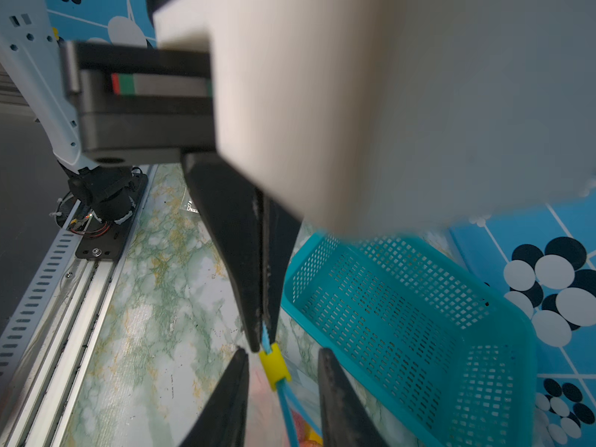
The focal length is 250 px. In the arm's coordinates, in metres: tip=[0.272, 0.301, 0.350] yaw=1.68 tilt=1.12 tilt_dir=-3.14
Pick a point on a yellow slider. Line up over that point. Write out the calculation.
Yellow slider: pixel (273, 365)
Where the gripper would land: (271, 367)
Offset right in the image ≈ 0.000 m
Offset up in the image ≈ 0.000 m
Image right, in the arm's axes = (cos(yaw), sin(yaw)) = (cos(1.68), sin(1.68)) = (-0.109, 0.994)
Image up, in the arm's axes = (-sin(yaw), cos(yaw)) = (-0.994, -0.109)
Move = offset right × image right + offset up × image up = 0.000 × (-0.109, 0.994) + 0.000 × (-0.994, -0.109) = (0.000, 0.000) m
New position = tip + move = (0.272, 0.301) + (0.000, 0.000) = (0.272, 0.301) m
Length of the move = √(0.000² + 0.000²) = 0.000 m
Lined up already (within 0.02 m)? 0.000 < 0.02, so yes
